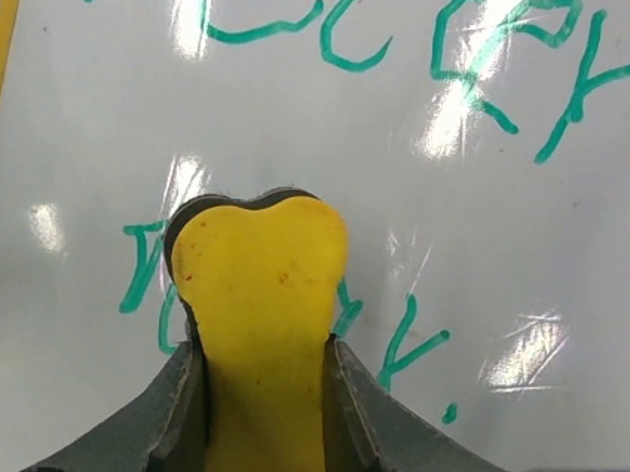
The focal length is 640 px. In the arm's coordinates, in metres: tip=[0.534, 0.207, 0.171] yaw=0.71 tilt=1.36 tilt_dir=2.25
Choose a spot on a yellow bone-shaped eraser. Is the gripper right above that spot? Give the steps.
Yellow bone-shaped eraser: pixel (257, 259)
Where the gripper would land: (267, 354)
Offset right in the image ≈ -0.005 m
Offset up in the image ≈ 0.011 m
Image right, in the arm's axes = (cos(yaw), sin(yaw)) = (cos(0.71), sin(0.71)) = (0.758, 0.652)
Image up, in the arm's axes = (-sin(yaw), cos(yaw)) = (-0.652, 0.758)
Move = offset right × image right + offset up × image up = -0.005 × (0.758, 0.652) + 0.011 × (-0.652, 0.758) = (-0.011, 0.005) m
New position = tip + move = (0.534, 0.207) + (-0.011, 0.005) = (0.523, 0.212) m
Length of the move = √((-0.011)² + 0.005²) = 0.012 m
Lined up (within 0.02 m)? 0.012 < 0.02, so yes
